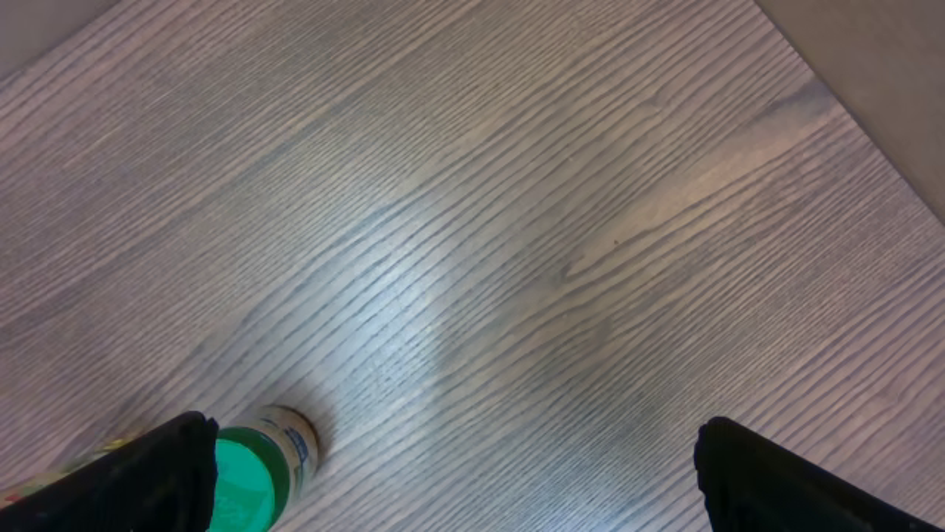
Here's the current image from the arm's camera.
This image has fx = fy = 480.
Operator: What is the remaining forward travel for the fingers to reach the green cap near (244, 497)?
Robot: 113 millimeters
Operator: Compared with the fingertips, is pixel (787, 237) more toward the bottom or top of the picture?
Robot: top
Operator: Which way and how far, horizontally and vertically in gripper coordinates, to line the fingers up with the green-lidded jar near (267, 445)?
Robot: left 117 millimeters, down 140 millimeters
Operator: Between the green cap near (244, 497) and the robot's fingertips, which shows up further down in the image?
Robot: the green cap near (244, 497)
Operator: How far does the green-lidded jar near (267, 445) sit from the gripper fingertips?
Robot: 227 millimeters
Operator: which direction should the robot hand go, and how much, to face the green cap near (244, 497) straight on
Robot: left 124 millimeters, down 155 millimeters
